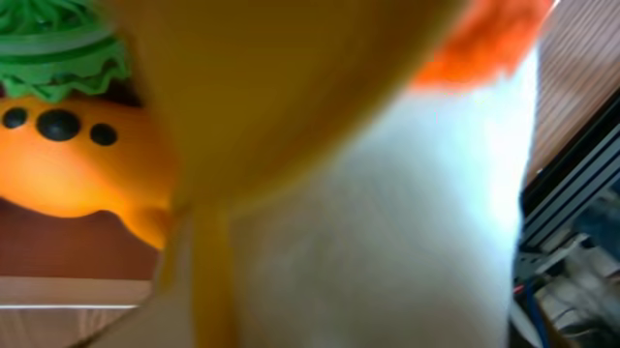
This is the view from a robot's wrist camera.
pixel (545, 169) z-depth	28 cm.
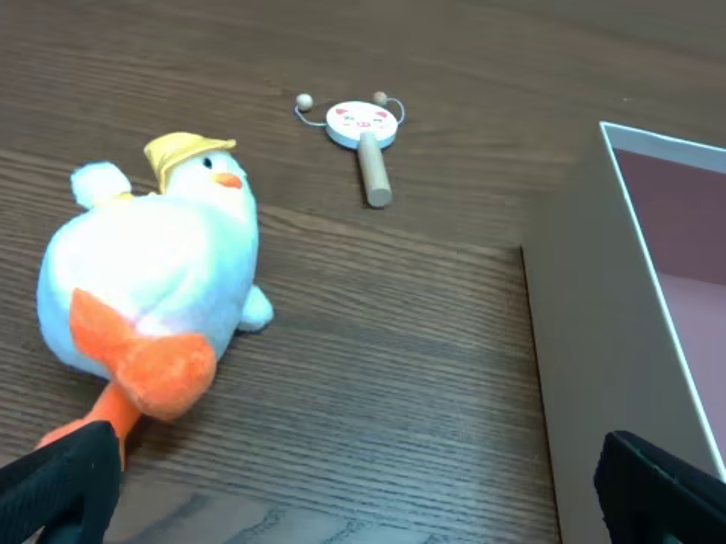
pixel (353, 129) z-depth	34 cm.
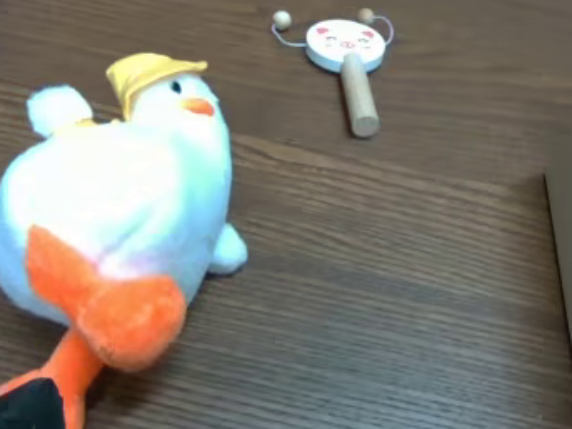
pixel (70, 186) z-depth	17 cm.
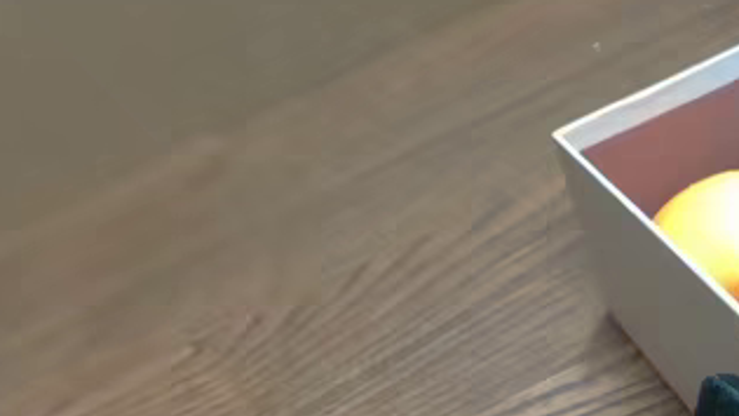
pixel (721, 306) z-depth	20 cm.
